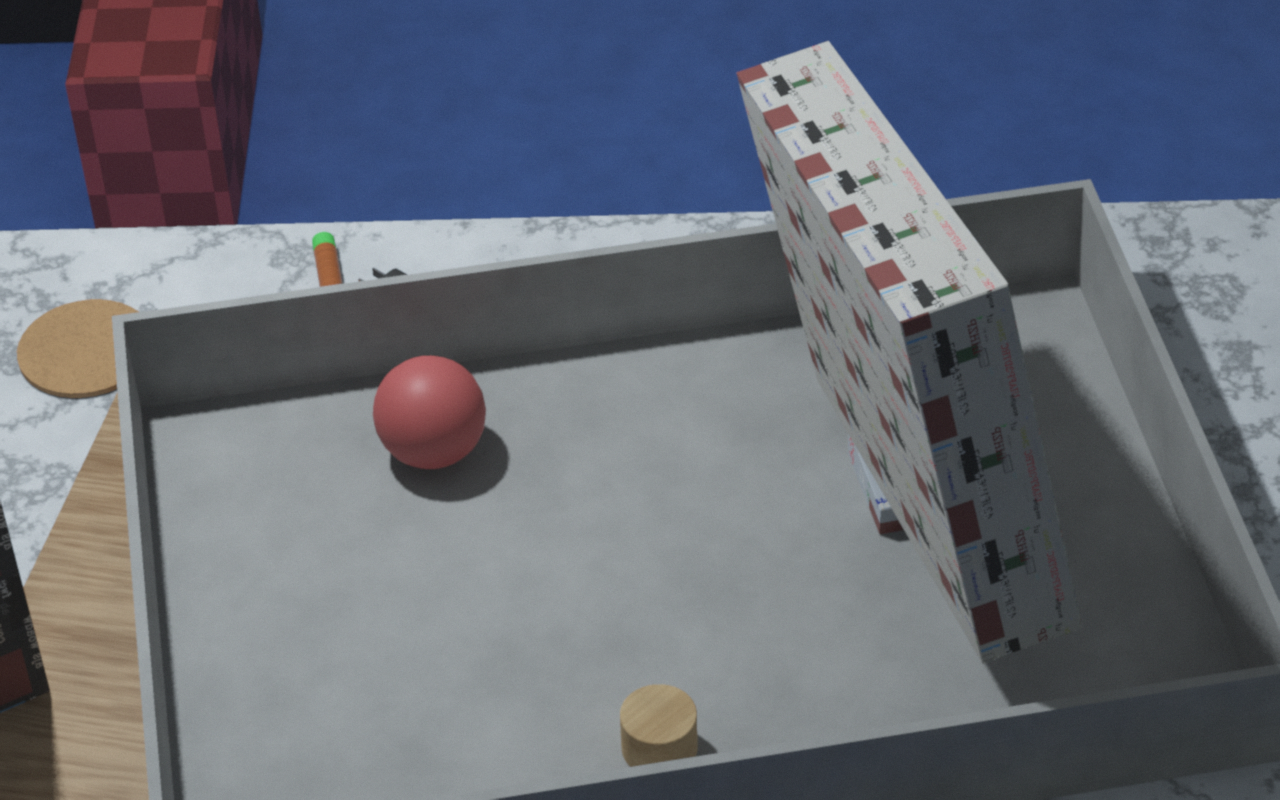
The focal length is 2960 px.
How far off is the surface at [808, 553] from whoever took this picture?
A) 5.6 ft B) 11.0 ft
A)
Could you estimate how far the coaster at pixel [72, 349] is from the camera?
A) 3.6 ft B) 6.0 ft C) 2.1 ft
B)
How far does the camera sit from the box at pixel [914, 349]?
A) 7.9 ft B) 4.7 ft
B)
